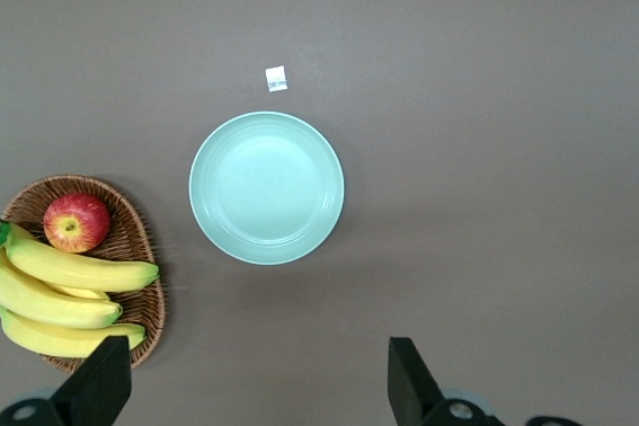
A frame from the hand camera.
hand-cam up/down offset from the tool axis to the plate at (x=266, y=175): 33 mm up
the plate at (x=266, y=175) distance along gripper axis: 416 mm
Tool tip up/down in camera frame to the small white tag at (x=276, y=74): up
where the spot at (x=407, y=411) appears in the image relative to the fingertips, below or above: below
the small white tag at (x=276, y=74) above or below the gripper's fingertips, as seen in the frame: above
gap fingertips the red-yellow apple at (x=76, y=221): 441 mm
